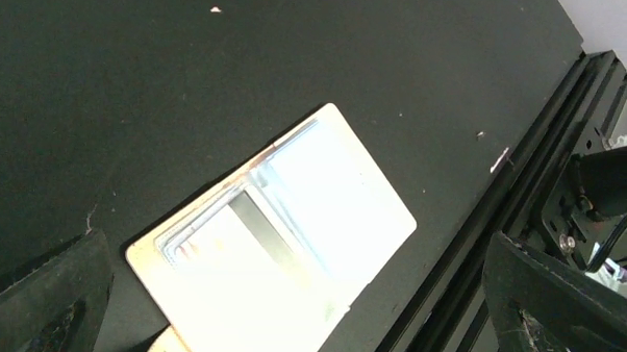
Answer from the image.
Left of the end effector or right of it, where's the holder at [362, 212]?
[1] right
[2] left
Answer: 1
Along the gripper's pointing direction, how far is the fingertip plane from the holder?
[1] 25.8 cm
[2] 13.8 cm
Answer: 2
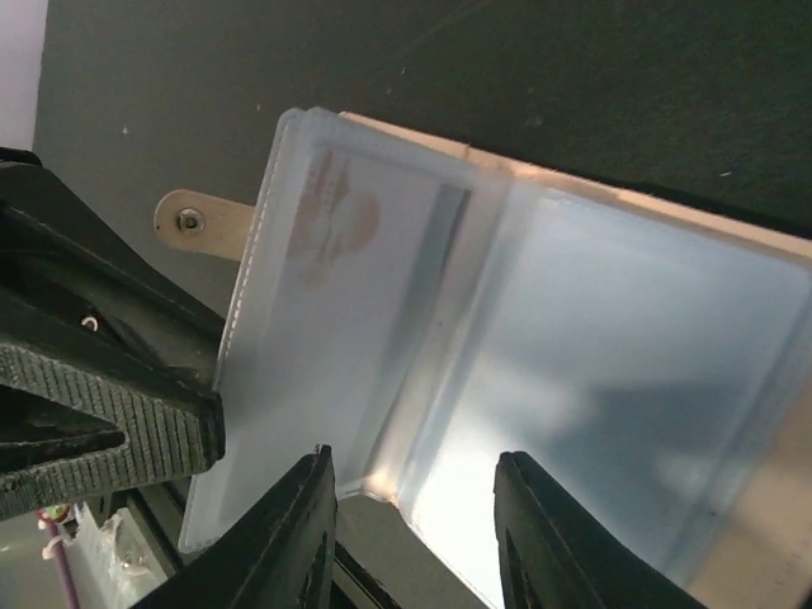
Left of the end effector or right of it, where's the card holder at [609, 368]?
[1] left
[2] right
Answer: 2
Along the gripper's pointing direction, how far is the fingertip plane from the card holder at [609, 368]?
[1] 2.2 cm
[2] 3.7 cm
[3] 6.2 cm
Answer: 1
